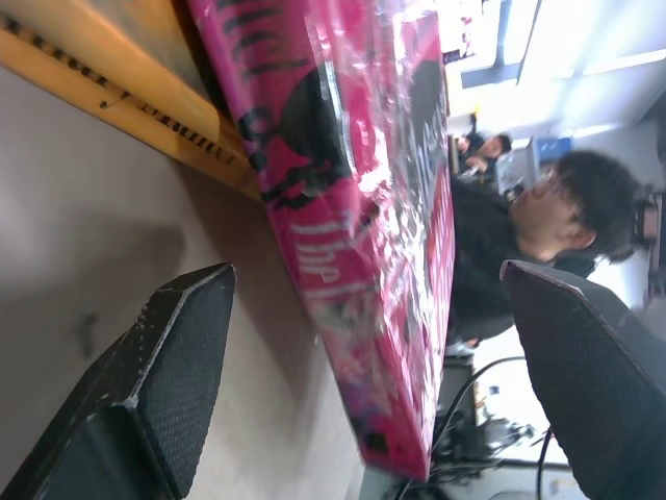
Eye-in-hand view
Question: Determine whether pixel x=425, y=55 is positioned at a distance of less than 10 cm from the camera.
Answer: no

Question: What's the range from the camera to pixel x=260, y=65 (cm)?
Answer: ~7.9 cm

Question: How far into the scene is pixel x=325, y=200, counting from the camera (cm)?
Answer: ~9.0 cm

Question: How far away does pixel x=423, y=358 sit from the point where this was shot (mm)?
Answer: ~155 mm

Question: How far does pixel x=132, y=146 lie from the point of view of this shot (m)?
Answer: ~0.094 m

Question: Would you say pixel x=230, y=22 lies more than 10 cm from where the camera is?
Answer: no

